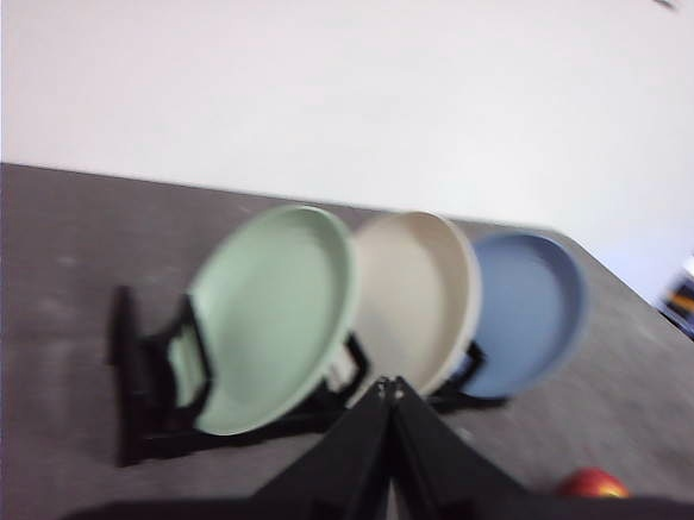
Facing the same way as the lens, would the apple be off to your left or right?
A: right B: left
A
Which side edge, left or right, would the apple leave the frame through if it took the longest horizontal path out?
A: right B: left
B
